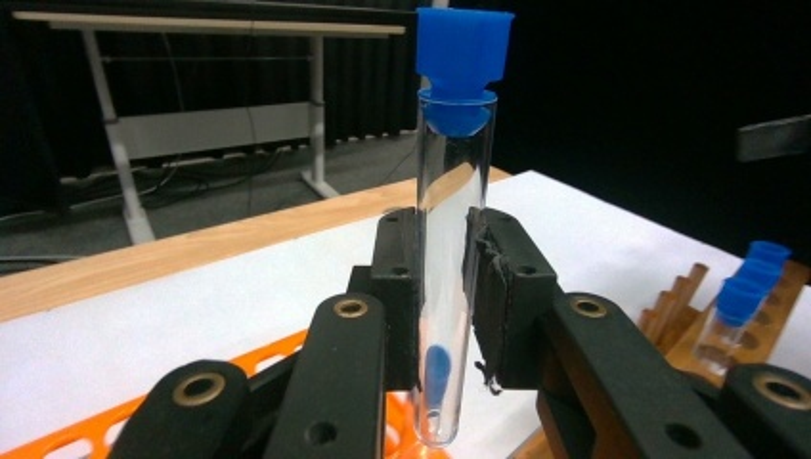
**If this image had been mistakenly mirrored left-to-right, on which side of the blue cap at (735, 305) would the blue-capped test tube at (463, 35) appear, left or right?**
Right

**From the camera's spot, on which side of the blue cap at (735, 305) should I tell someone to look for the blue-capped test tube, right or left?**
Left

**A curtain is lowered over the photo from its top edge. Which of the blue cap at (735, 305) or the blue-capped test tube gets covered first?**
The blue-capped test tube

